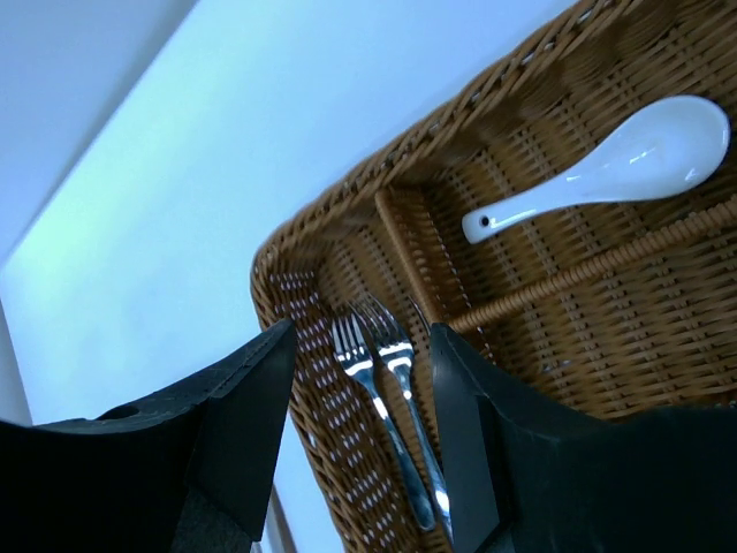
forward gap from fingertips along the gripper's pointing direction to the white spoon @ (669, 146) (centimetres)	9.1
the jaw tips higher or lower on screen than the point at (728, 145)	lower
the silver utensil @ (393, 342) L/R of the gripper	right
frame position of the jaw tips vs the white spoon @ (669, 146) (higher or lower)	lower
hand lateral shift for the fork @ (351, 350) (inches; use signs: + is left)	+0.5
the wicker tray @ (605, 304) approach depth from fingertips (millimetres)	63
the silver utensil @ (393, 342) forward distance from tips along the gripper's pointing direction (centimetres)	8.3
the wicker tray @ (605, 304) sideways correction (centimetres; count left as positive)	-12.8
